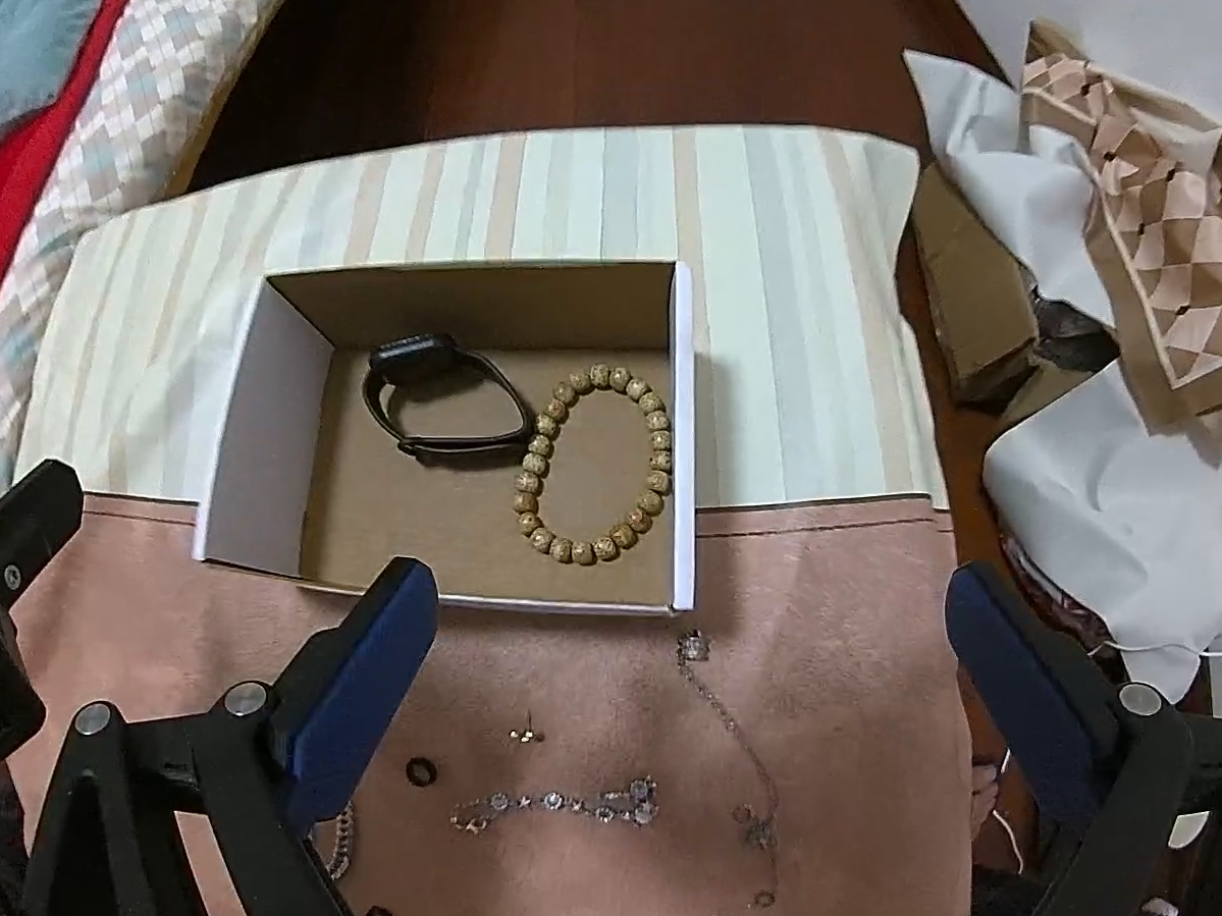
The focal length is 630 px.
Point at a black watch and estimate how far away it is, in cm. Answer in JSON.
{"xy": [420, 359], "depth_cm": 24.8}
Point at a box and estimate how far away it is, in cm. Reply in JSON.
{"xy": [313, 496], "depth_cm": 25.0}
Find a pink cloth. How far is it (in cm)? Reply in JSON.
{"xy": [544, 915], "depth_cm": 18.8}
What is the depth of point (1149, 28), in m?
0.545
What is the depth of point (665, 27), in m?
1.032
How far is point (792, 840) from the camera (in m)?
0.206
